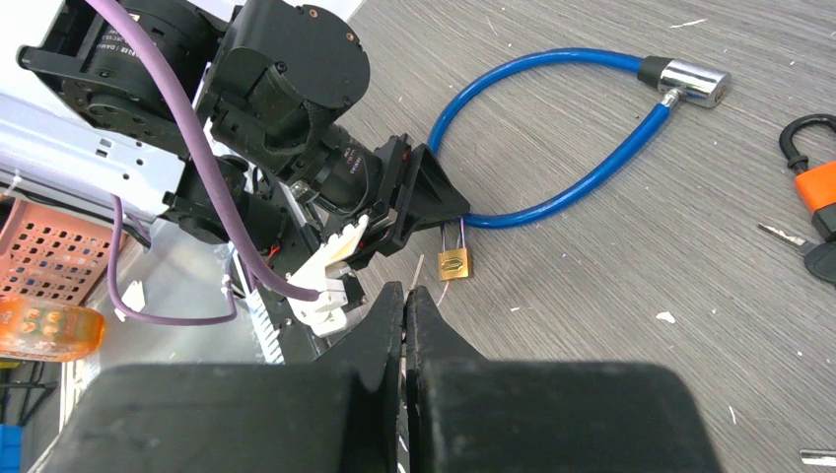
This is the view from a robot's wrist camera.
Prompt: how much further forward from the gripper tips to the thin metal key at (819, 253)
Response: Roughly 2.7 inches.

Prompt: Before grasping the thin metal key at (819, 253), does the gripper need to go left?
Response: No.

